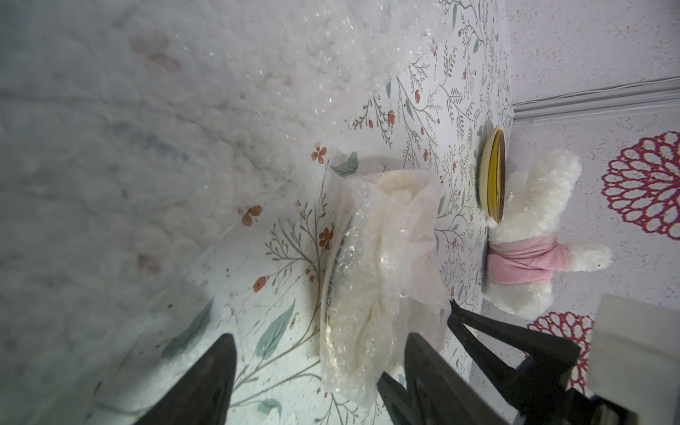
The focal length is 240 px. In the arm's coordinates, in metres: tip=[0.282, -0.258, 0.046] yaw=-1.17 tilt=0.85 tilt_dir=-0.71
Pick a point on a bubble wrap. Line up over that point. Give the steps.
Bubble wrap: at (386, 297)
Where the gripper would land: (271, 309)
Offset right in the picture ≈ 0.070 m
Offset up in the picture ≈ -0.010 m (as if seen from straight overhead; perspective puts the point's pixel above the landing spot)
Picture right, in the arm's axes = (cos(yaw), sin(yaw)) = (cos(-1.17), sin(-1.17)) = (0.390, -0.921)
Picture up, in the arm's axes = (-sin(yaw), cos(yaw)) = (0.921, 0.390)
Move = offset right · picture right + offset up · picture up = 0.070 · (0.390, -0.921) + (-0.010) · (0.921, 0.390) = (0.018, -0.068) m
Target = tip + move = (0.282, -0.258) + (0.018, -0.068) = (0.300, -0.326) m
Length of the move = √(0.018² + (-0.068)²) = 0.070 m
Lined up before the move (within 0.02 m)? 0.070 ≥ 0.02, so no
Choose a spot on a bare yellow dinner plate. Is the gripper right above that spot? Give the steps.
Bare yellow dinner plate: at (492, 161)
Where the gripper would land: (271, 309)
Offset right in the picture ≈ 0.413 m
Offset up in the picture ≈ 0.085 m
Picture right, in the arm's axes = (cos(yaw), sin(yaw)) = (cos(-1.17), sin(-1.17)) = (0.390, -0.921)
Picture up, in the arm's axes = (-sin(yaw), cos(yaw)) = (0.921, 0.390)
Move = offset right · picture right + offset up · picture up = 0.413 · (0.390, -0.921) + 0.085 · (0.921, 0.390) = (0.239, -0.347) m
Target = tip + move = (0.282, -0.258) + (0.239, -0.347) = (0.521, -0.605) m
Length of the move = √(0.239² + (-0.347)²) = 0.421 m
Lined up (within 0.02 m)? 0.421 ≥ 0.02, so no
